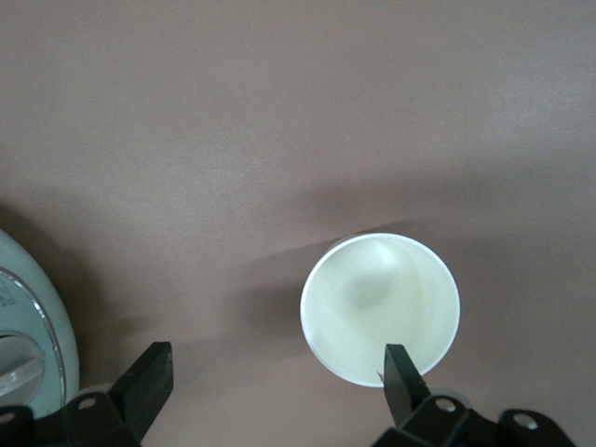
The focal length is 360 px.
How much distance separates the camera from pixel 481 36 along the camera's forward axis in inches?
9.38

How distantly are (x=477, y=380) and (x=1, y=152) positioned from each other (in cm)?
38.3

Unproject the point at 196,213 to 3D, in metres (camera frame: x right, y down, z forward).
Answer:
(-0.075, -0.010, 0.258)

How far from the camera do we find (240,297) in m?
0.26

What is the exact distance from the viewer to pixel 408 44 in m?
0.24

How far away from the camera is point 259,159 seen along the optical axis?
25.2 centimetres

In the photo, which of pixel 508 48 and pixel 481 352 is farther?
pixel 481 352

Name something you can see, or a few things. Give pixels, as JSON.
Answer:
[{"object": "glass lid", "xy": [20, 318]}]

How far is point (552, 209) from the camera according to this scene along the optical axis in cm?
24.7

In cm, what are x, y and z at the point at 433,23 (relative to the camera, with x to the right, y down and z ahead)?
(8.8, -13.6, 23.9)

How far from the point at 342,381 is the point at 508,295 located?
0.442 feet

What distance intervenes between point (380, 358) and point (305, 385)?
8.9cm

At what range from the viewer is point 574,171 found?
0.24 m

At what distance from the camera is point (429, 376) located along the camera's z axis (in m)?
0.26

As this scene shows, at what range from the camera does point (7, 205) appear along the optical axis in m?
0.26

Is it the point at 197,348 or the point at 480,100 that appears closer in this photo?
the point at 480,100

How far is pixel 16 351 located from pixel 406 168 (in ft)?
0.83
